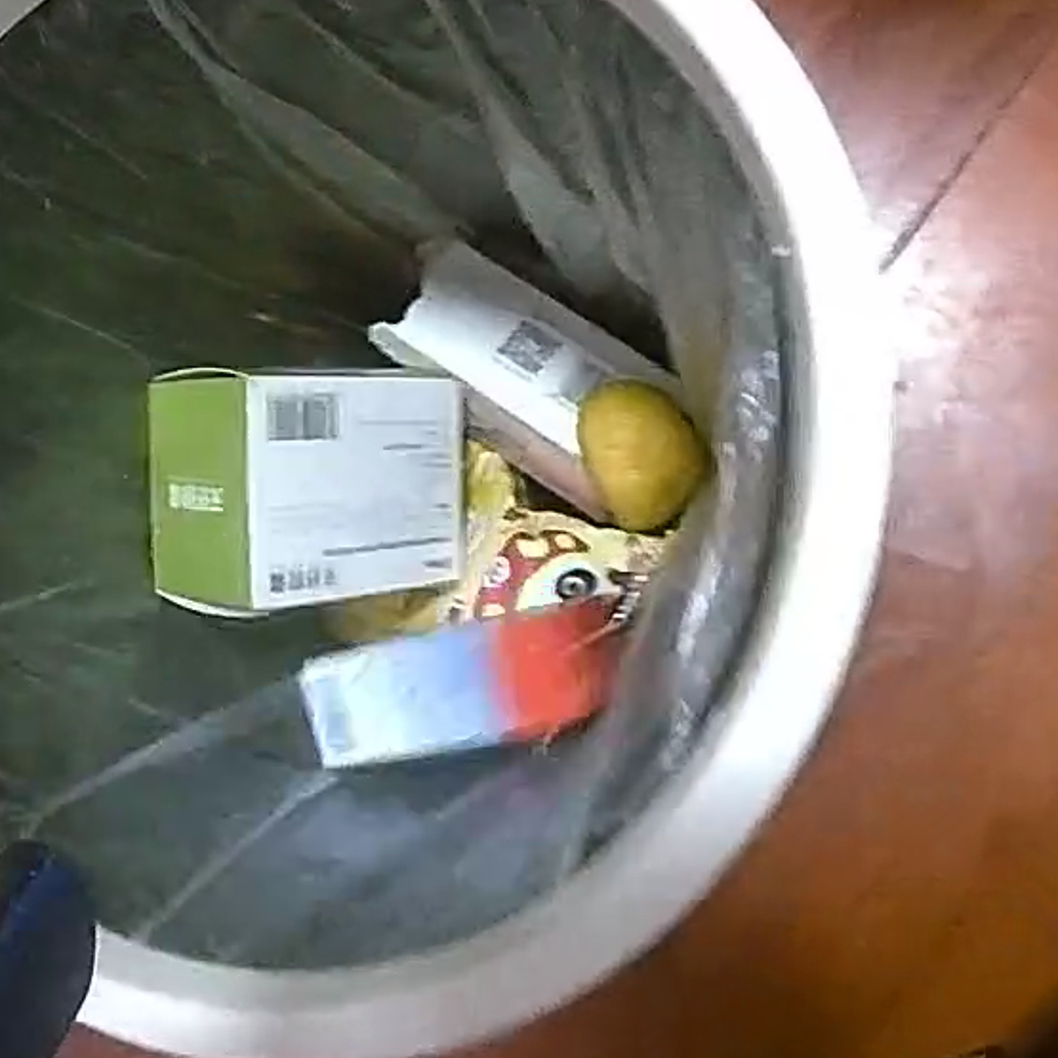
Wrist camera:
<question>For someone facing the lens head-on, which arm, left or right, could reach the green-and-white box seen at (x=305, y=492) without crossing their body?</question>
<answer>Right</answer>
<question>Of two statements, 'the green-and-white box seen at (x=305, y=492) is left of the centre' and 'the green-and-white box seen at (x=305, y=492) is right of the centre', which is true, the first or the second?</question>
<answer>The first</answer>
